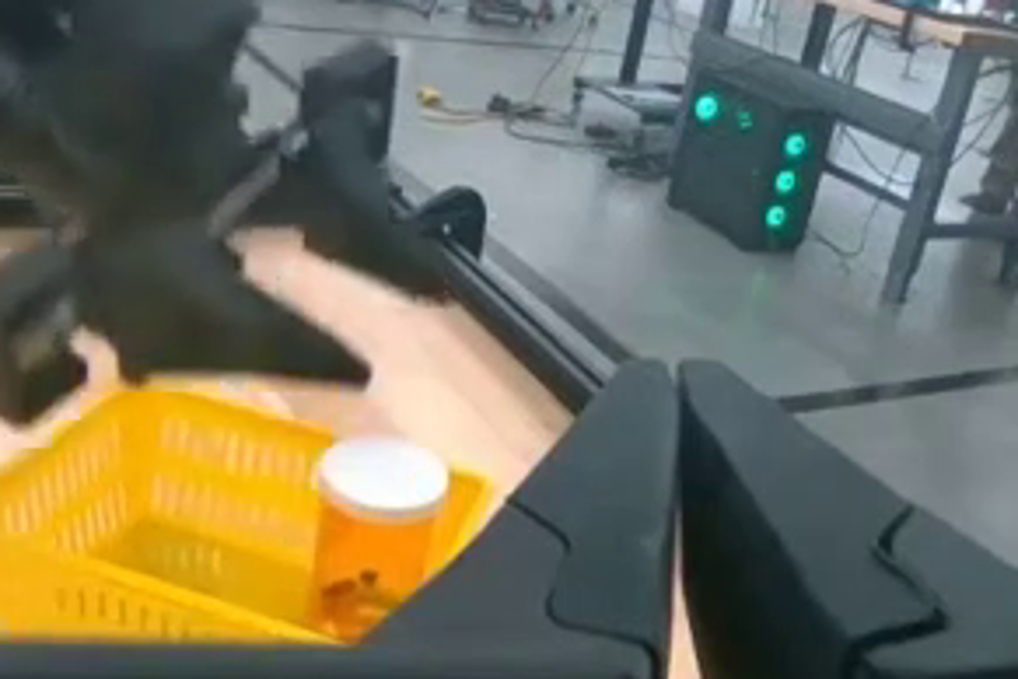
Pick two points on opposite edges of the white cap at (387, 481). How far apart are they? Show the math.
Physical span ≈ 4.5 cm
Endpoints: (316, 481), (446, 481)
Span in the image = 446 − 316 = 130 px
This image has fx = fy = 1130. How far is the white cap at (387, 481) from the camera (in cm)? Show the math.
Distance = focal length × physical span / span in the image = 1130 × 4.5 / 130 = 39.1 cm
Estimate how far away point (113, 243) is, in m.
0.343
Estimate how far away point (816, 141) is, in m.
3.626
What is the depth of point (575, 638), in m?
0.058
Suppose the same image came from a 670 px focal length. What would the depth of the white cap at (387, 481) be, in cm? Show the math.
Distance = focal length × physical span / span in the image = 670 × 4.5 / 130 = 23.2 cm
